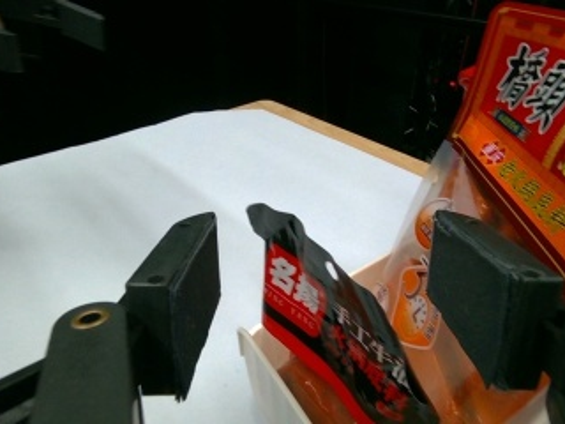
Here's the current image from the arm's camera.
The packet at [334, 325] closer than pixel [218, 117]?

Yes

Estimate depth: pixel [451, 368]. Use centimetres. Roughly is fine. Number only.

19

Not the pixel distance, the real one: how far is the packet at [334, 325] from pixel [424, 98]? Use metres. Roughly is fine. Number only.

1.91

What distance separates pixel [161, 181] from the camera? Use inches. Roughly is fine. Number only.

20

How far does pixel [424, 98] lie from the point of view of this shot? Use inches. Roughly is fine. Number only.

73

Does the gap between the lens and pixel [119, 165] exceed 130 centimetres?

No

